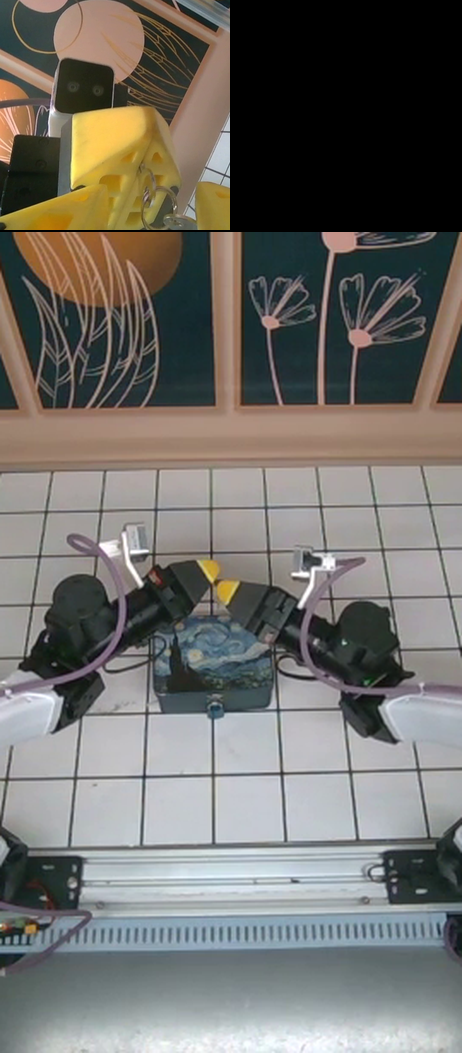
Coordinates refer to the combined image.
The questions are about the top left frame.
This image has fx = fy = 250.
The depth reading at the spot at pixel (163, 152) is 10.1cm.
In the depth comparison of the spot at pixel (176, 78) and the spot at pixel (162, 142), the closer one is the spot at pixel (162, 142).
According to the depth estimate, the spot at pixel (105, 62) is 71.1cm from the camera.
